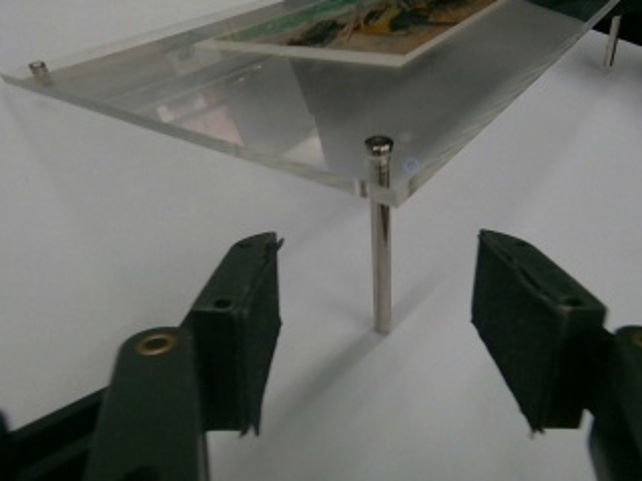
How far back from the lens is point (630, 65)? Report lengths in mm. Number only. 329
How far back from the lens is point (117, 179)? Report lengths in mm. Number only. 198
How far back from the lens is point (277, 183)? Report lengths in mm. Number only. 203
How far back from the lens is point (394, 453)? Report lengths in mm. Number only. 121
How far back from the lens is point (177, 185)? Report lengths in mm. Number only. 198
